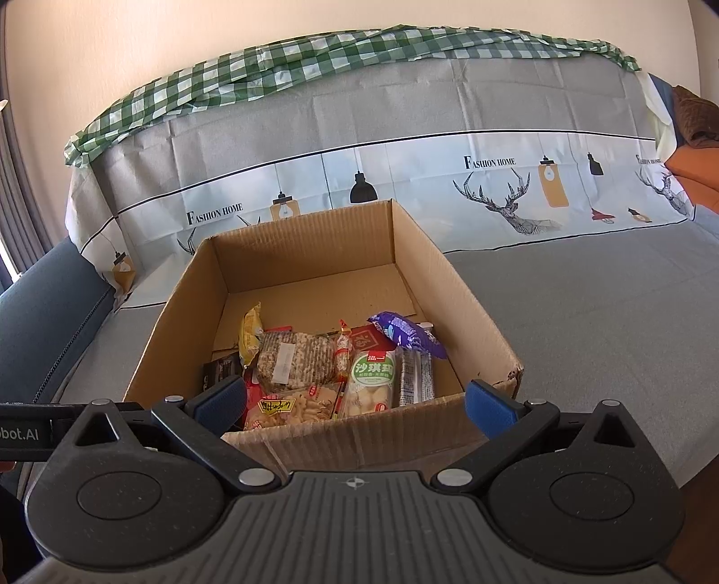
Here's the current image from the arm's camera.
Question: What's the z-distance of the purple wrapper at (406, 335) from the camera? Give it in cm.
Answer: 31.0 cm.

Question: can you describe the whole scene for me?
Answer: an open cardboard box holding a mix of packaged snacks sits in front of the gripper, on a grey covered surface. behind it there's a printed cover with deer and hanging lamps, topped with a green and white checked cloth. there's a blue cushion on the left and something orange over on the right.

Question: distance from camera to the green-labelled pack at (371, 382)? Give it in cm.
Answer: 28.9 cm.

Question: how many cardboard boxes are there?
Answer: there's one cardboard box.

Question: Calculate the distance from the green-labelled pack at (371, 382) to the spot at pixel (545, 311). Give it in cm.
Answer: 27.7 cm.

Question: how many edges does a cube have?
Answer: a cube has 12 edges.

Question: Depth reading at the spot at pixel (472, 84)? Give it in cm.
Answer: 61.2 cm.

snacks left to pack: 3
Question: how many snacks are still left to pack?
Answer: there are 3 snacks left to pack.

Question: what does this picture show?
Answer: it shows a robot gripper facing an open cardboard box with packaged snacks inside.

